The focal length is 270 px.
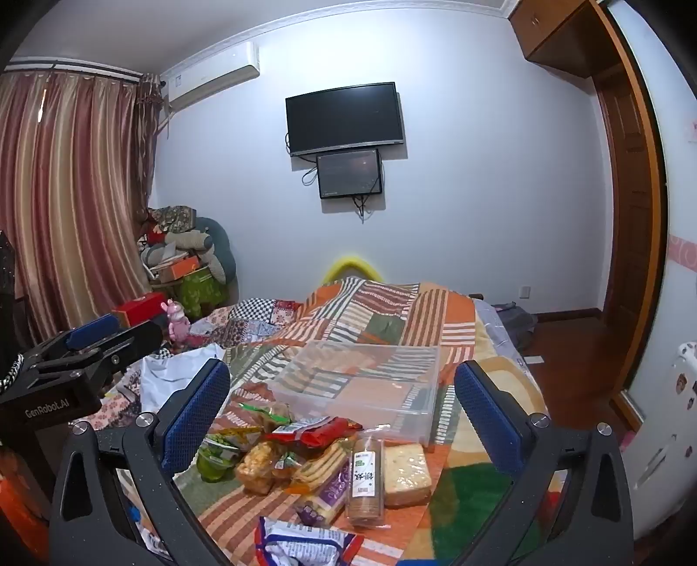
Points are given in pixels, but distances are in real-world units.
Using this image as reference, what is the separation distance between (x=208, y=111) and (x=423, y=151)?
165.6cm

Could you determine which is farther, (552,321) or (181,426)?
(552,321)

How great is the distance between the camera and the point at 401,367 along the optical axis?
0.476 metres

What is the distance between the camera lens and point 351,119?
1426 millimetres

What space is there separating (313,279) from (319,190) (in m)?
0.613

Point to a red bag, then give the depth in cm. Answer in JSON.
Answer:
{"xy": [313, 433], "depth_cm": 28.7}

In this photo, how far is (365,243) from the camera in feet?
5.700

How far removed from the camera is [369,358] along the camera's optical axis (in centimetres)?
49.2

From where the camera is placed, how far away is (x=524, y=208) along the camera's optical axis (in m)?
1.448

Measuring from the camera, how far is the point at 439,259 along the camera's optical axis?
1.682 meters

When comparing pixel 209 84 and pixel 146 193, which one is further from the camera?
pixel 146 193

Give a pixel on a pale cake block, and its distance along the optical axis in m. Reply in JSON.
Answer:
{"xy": [407, 474], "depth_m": 0.249}

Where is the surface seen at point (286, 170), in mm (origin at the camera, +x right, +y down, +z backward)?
(-364, -799, -1669)

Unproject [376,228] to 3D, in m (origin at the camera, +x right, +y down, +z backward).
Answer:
(0.230, -0.387, -1.696)

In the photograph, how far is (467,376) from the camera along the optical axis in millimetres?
104

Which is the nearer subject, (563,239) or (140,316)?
(140,316)

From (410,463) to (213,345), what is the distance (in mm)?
920

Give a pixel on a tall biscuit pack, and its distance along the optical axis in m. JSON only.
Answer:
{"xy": [365, 474], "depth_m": 0.247}

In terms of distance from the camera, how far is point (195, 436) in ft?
0.260

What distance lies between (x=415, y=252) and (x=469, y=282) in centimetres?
44.2
